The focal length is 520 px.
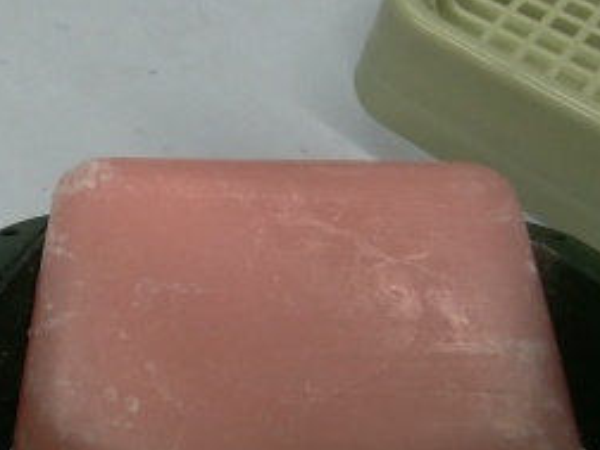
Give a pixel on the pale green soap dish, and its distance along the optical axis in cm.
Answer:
(565, 96), 11.9 cm

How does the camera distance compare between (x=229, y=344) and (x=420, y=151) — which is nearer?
(x=229, y=344)

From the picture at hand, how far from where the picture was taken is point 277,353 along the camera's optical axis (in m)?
0.067

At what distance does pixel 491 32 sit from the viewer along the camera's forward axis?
0.490 ft

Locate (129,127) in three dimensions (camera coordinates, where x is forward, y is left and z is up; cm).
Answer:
(14.3, 4.9, 2.8)

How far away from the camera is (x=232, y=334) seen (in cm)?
6.7

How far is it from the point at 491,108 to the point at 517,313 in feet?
0.224

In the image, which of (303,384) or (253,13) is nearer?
(303,384)

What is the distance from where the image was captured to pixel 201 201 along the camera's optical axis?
0.248 ft

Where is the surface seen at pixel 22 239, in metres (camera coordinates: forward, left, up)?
(0.078, 0.044, -0.002)

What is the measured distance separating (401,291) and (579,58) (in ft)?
0.370

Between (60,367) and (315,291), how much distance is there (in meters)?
0.035

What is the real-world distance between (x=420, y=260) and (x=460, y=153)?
7.5 centimetres

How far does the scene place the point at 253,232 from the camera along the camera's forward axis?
74mm

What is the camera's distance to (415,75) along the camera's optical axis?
0.442ft

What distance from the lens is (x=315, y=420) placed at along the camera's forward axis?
6.4 centimetres

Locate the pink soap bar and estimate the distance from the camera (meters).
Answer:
[296, 346], 0.068 meters

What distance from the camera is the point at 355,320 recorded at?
0.070 metres

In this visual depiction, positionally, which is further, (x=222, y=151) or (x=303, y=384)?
(x=222, y=151)
